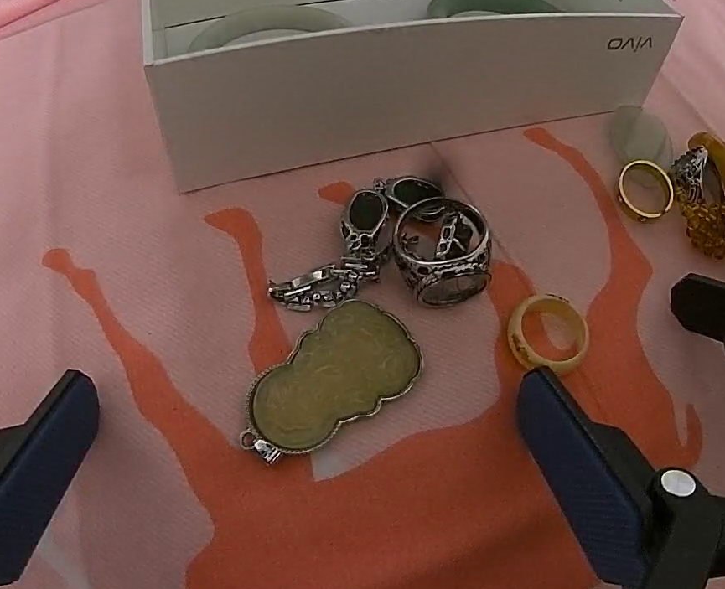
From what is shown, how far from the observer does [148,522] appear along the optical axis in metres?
0.099

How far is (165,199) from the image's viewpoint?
14.1 cm

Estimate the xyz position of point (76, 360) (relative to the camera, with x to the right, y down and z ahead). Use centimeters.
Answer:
(-7.1, 1.8, 11.5)

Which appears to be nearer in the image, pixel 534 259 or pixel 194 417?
pixel 194 417

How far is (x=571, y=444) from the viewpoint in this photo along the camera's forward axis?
0.301ft

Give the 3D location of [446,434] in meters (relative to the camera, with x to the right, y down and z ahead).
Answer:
(0.020, 0.033, 0.117)

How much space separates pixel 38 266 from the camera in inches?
4.96

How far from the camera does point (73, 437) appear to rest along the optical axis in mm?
93

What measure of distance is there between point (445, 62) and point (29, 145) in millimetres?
141

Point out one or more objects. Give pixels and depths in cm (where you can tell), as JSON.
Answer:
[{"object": "bracelet", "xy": [365, 213]}, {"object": "cream ring", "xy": [550, 335]}, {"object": "white box", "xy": [390, 96], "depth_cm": 13.7}, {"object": "flat jade pendant", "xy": [336, 385], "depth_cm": 11.8}]

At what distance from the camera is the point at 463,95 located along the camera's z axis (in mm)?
146

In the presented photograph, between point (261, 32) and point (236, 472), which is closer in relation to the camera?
point (236, 472)

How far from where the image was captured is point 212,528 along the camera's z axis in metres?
0.101

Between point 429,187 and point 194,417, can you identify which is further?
point 429,187

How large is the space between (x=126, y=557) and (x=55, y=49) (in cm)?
19.6

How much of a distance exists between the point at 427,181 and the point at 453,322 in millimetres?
41

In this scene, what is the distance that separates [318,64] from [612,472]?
4.37 inches

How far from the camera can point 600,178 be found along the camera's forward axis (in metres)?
0.161
